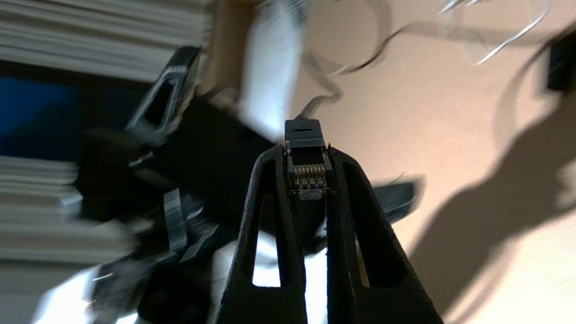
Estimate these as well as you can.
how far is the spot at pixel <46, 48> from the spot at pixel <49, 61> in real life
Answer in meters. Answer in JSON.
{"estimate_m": 0.08}
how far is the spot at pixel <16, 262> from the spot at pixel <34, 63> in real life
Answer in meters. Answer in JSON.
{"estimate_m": 1.26}
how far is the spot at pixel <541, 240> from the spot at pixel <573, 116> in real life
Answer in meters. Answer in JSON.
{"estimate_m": 0.12}
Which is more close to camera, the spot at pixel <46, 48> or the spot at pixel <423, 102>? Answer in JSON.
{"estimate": "spot at pixel <423, 102>"}
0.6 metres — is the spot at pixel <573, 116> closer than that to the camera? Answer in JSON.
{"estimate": true}
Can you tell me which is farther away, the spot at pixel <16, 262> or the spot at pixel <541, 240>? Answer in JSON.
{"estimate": "spot at pixel <16, 262>"}
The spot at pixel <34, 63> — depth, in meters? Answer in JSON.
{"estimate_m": 2.47}
